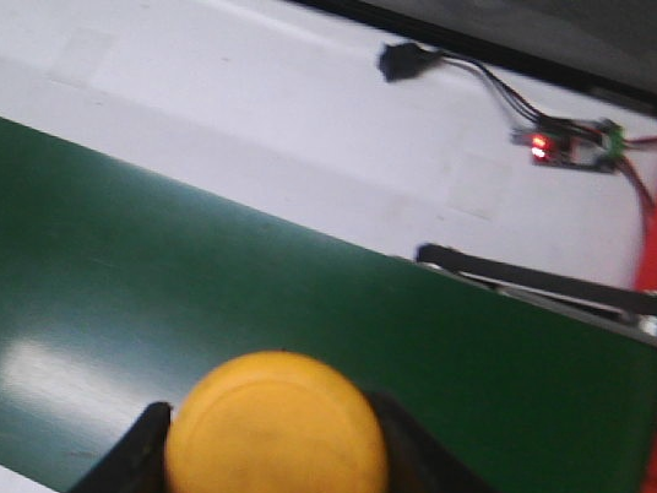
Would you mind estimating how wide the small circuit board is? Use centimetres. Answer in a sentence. I'd estimate 3.0 cm.
